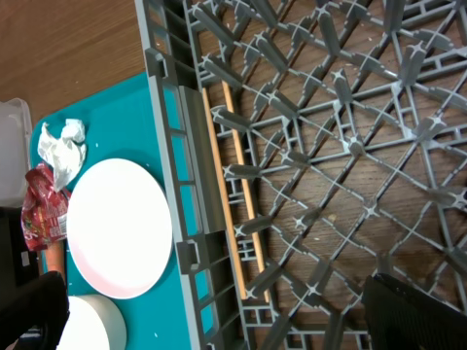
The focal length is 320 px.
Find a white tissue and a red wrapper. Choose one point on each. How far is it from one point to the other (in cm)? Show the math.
White tissue: at (61, 154), depth ≈ 46.1 cm
Red wrapper: at (45, 205), depth ≈ 48.7 cm
Difference in the image plane ≈ 8.7 cm
Depth difference = 48.7 − 46.1 = 2.6 cm
Total distance = √(difference in the image plane² + depth difference²) = √(8.7² + 2.6²) = 9.1 cm
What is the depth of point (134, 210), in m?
0.429
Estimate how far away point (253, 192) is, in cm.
34.2
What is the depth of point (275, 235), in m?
0.339
